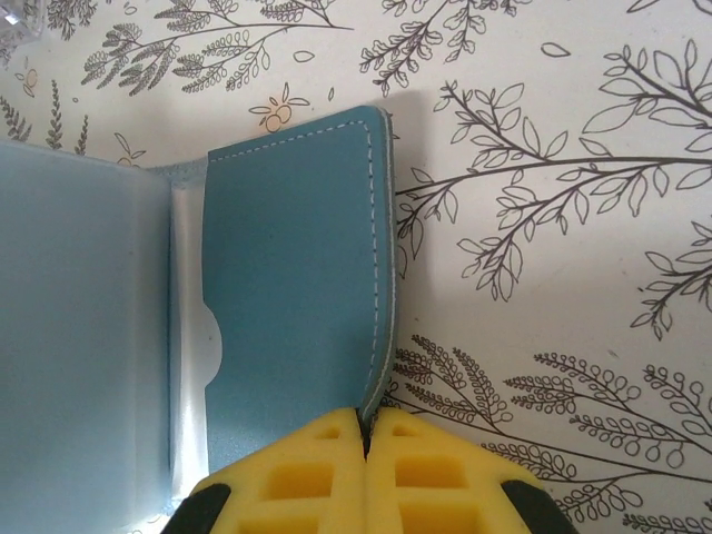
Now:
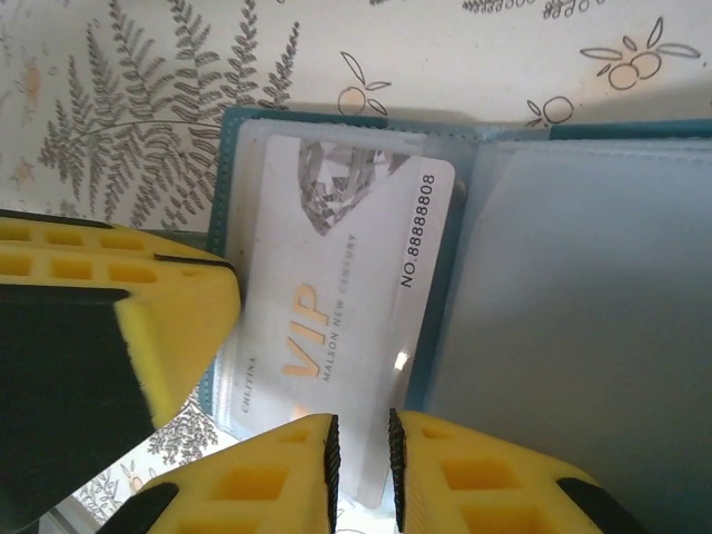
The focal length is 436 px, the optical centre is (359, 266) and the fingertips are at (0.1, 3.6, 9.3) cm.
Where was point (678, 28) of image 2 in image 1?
[296, 87]
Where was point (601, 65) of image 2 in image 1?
[260, 117]
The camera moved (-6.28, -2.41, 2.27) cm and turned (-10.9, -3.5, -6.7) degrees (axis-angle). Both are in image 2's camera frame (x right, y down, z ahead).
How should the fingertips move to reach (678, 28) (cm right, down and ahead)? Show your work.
Same point in image 1: (296, 87)
Lens distortion: small
Corrected for the turn = (296, 87) rotated by (10.9, 3.5, 6.7) degrees = (346, -23)
Parallax in x = 346 − 678 = -332 px
Pixels from centre = 346 − 359 = -13 px
Depth = (focal length × move right − pixels from centre × move ahead) / parallax = (436 × (-6.28) − (-13) × 2.27) / (-332) = (-2738.08 − (-29.51)) / (-332) = -2708.57 / (-332) = 8.2 cm
Right of the camera = (x − centre x) × depth / focal length = (678 − 359) × 8.2 / 436 = 6.0 cm
Down from the camera = (y − centre y) × depth / focal length = (28 − 266) × 8.2 / 436 = -4.5 cm
Offset = (right, down, depth) − fingertips = (6.0, -4.5, 8.2) − (0.1, 3.6, 9.3) = (5.9, -8.1, -1.1) cm
Between the fingers? no
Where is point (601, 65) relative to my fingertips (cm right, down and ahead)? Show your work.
Same point in image 1: (260, 117)
Lens distortion: small
Corrected for the turn = (260, 117) rotated by (10.9, 3.5, 6.7) degrees = (304, 9)
Parallax in x = 304 − 601 = -297 px
Pixels from centre = 304 − 359 = -55 px
Depth = (focal length × move right − pixels from centre × move ahead) / parallax = (436 × (-6.28) − (-55) × 2.27) / (-297) = (-2738.08 − (-124.85)) / (-297) = -2613.23 / (-297) = 8.8 cm
Right of the camera = (x − centre x) × depth / focal length = (601 − 359) × 8.8 / 436 = 4.9 cm
Down from the camera = (y − centre y) × depth / focal length = (65 − 266) × 8.8 / 436 = -4.1 cm
Offset = (right, down, depth) − fingertips = (4.9, -4.1, 8.8) − (0.1, 3.6, 9.3) = (4.8, -7.7, -0.5) cm
Between the fingers? no
